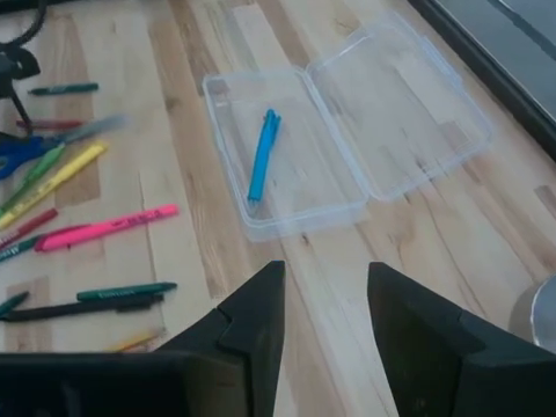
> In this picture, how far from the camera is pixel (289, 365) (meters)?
0.311 m
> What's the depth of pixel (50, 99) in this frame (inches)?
19.5 in
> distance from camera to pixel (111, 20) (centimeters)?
58.5 cm
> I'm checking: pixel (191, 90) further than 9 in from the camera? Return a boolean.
true
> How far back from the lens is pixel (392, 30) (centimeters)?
55.4 cm
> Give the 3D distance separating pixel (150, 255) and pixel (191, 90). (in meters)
0.234 m
